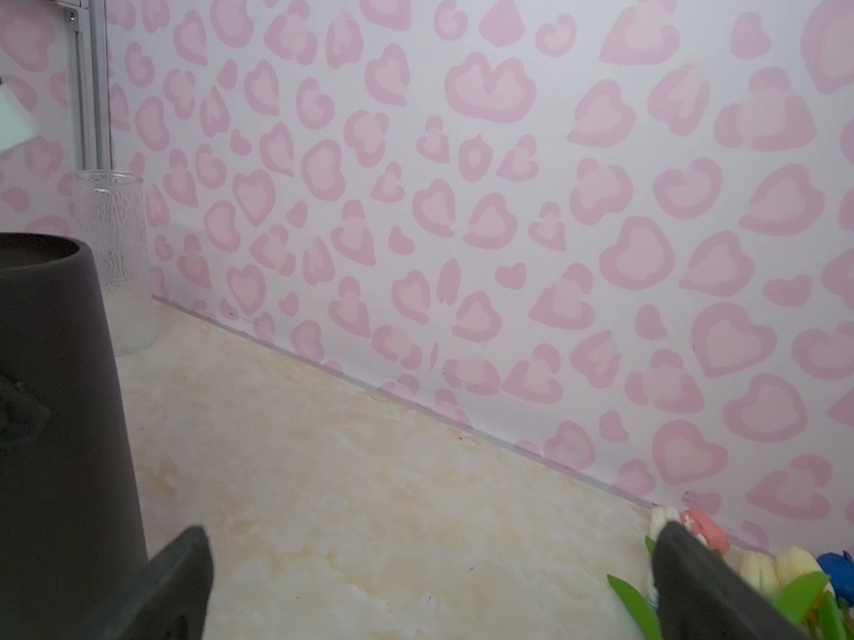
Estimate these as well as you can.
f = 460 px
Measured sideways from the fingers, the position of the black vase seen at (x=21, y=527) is 17.0 cm to the left.
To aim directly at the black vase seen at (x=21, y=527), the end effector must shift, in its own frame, down.
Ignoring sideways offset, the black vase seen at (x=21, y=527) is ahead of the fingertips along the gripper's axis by 7.2 cm.
